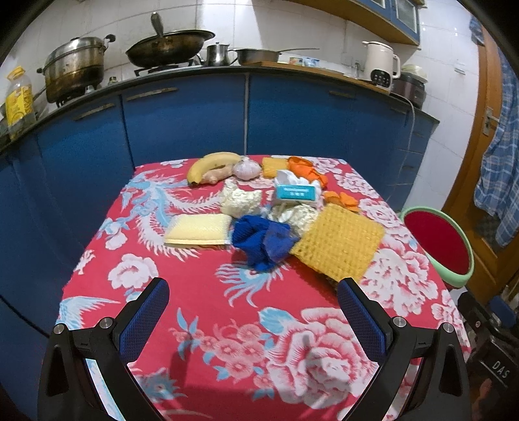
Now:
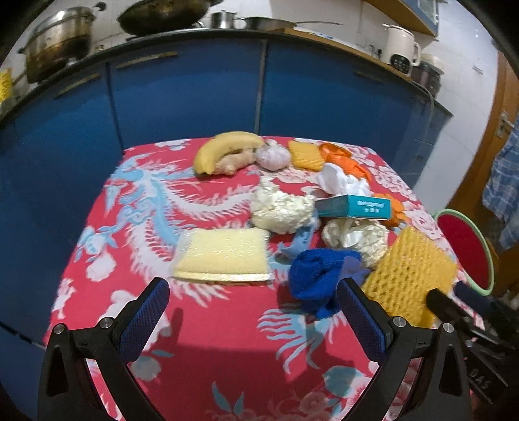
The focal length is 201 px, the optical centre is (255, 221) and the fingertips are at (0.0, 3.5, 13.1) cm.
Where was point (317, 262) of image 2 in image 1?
[246, 222]
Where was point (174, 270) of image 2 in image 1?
[165, 238]
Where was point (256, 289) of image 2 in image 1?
[218, 252]
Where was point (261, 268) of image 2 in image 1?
[222, 236]
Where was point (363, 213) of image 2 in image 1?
[289, 196]
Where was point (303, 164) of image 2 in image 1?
[269, 174]
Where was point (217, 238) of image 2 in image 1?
[195, 220]
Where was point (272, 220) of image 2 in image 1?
[230, 207]
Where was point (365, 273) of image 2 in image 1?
[294, 239]
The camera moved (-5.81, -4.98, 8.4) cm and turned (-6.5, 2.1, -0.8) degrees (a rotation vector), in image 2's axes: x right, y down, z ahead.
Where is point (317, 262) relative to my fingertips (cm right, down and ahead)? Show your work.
In image 1: (246, 222)
Lens distortion: small
With the camera's turn undone = (246, 222) rotated by (6.5, -2.1, 0.8) degrees = (239, 199)
Parallax in x = 239 − 317 = -78 px
Pixels from centre = 239 − 255 = -16 px
Depth = (focal length × move right − pixels from centre × move ahead) ÷ parallax = (201 × (-5.81) − (-16) × 8.4) ÷ (-78) = (-1167.81 − (-134.4)) ÷ (-78) = -1033.41 ÷ (-78) = 13.2 cm
Right of the camera ≈ 4.3 cm
Down from the camera ≈ 2.9 cm
From the fingertips = (right, down, depth) − fingertips = (4.3, 2.9, 13.2) − (0.0, 3.5, 13.1) = (4.3, -0.6, 0.1) cm
Between the fingers? maybe
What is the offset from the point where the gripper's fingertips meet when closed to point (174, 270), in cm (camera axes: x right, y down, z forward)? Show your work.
In image 1: (165, 238)
Lens distortion: small
With the camera's turn undone = (165, 238) rotated by (6.5, -2.1, 0.8) degrees = (156, 214)
Parallax in y = 214 − 270 = -56 px
Pixels from centre = 214 − 221 = -7 px
Depth = (focal length × move down − pixels from centre × move ahead) ÷ parallax = (201 × (-4.98) − (-7) × 8.4) ÷ (-56) = (-1000.98 − (-58.8)) ÷ (-56) = -942.18 ÷ (-56) = 16.8 cm
Right of the camera ≈ -7.3 cm
Down from the camera ≈ 4.5 cm
From the fingertips = (right, down, depth) − fingertips = (-7.3, 4.5, 16.8) − (0.0, 3.5, 13.1) = (-7.3, 1.0, 3.7) cm
Between the fingers? no
